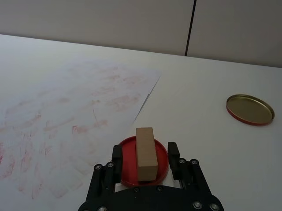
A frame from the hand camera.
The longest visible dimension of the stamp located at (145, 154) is 5 centimetres.
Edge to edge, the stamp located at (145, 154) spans 2 centimetres.
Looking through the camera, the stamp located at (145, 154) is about 16 centimetres away.
